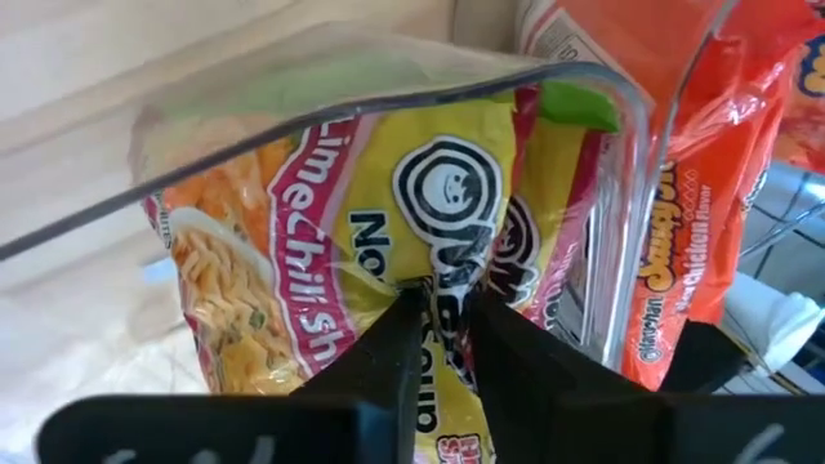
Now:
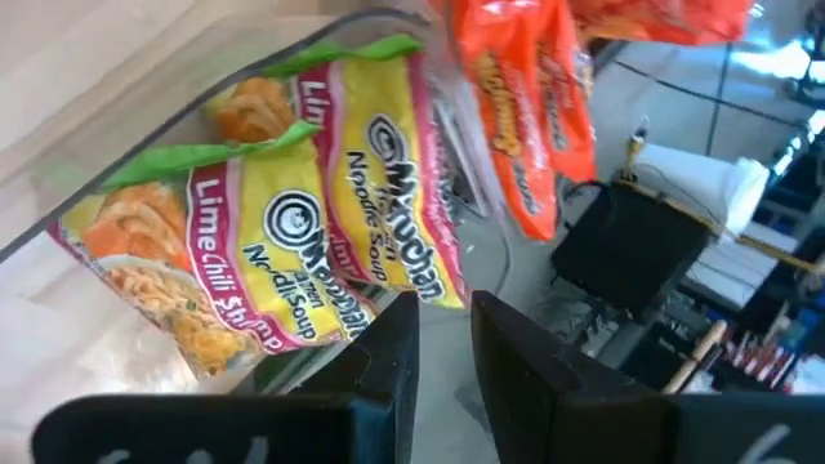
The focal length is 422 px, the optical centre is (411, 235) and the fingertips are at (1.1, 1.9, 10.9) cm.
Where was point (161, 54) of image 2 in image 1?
[258, 41]
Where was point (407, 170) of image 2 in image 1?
[525, 277]
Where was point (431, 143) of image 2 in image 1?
[567, 254]
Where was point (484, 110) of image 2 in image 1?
[649, 226]
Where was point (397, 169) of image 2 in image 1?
[509, 270]
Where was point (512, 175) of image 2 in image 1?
[642, 312]
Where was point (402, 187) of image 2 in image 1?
[510, 294]
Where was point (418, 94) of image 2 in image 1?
[582, 189]
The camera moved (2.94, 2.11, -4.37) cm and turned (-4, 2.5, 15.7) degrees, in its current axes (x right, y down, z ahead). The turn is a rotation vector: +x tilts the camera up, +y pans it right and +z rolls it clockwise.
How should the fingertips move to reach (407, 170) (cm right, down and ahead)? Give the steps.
Same point in image 1: (525, 277)
Lens distortion: small
Corrected for the turn = (525, 277) rotated by (4, -2.5, -15.7) degrees = (508, 218)
Disparity in x = 508 − 407 = 101 px
Pixels from centre = 508 − 411 = 97 px
Depth = (focal length × move right − pixels from centre × move ahead) ÷ disparity = (422 × 2.94 − 97 × (-4.37)) ÷ 101 = (1240.68 − (-423.89)) ÷ 101 = 1664.57 ÷ 101 = 16.5 cm
Right of the camera = (x − centre x) × depth ÷ focal length = (407 − 411) × 16.5 ÷ 422 = -0.2 cm
Down from the camera = (y − centre y) × depth ÷ focal length = (170 − 235) × 16.5 ÷ 422 = -2.5 cm
Offset = (right, down, depth) − fingertips = (-0.2, -2.5, 16.5) − (1.1, 1.9, 10.9) = (-1.3, -4.4, 5.6) cm
If I closed now, would that point be between the fingertips? no
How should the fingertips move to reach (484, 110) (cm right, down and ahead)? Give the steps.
Same point in image 1: (649, 226)
Lens distortion: small
Corrected for the turn = (649, 226) rotated by (4, -2.5, -15.7) degrees = (612, 136)
Disparity in x = 612 − 484 = 128 px
Pixels from centre = 612 − 411 = 201 px
Depth = (focal length × move right − pixels from centre × move ahead) ÷ disparity = (422 × 2.94 − 201 × (-4.37)) ÷ 128 = (1240.68 − (-878.37)) ÷ 128 = 2119.05 ÷ 128 = 16.6 cm
Right of the camera = (x − centre x) × depth ÷ focal length = (484 − 411) × 16.6 ÷ 422 = 2.9 cm
Down from the camera = (y − centre y) × depth ÷ focal length = (110 − 235) × 16.6 ÷ 422 = -4.9 cm
Offset = (right, down, depth) − fingertips = (2.9, -4.9, 16.6) − (1.1, 1.9, 10.9) = (1.8, -6.8, 5.7) cm
If I closed now, would that point be between the fingertips? no
